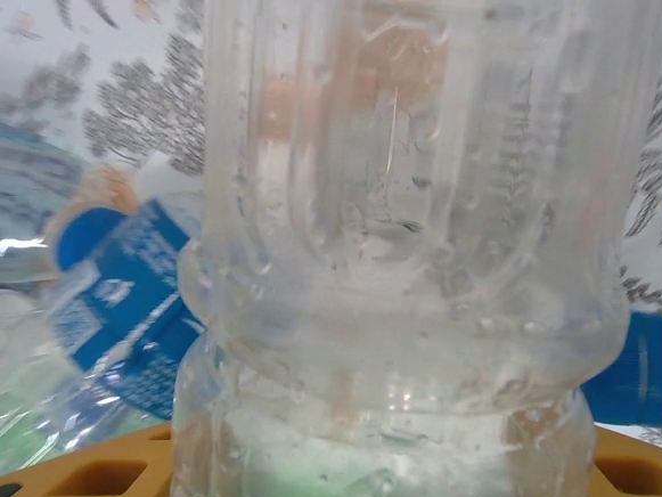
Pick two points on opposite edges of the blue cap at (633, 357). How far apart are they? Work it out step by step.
Real span ≈ 2.8 cm
Edges: (630, 424), (636, 312)
Span in pixels = √((636 - 630)² + (424 - 312)²) = 112 px
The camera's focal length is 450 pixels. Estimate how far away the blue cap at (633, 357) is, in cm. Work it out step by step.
Depth = focal length × real span / span in pixels = 450 × 2.8 / 112 = 11.2 cm
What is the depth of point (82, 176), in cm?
21.0
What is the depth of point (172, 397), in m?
0.13
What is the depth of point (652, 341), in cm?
10.7
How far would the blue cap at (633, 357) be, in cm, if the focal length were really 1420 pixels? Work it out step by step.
Depth = focal length × real span / span in pixels = 1420 × 2.8 / 112 = 35.5 cm
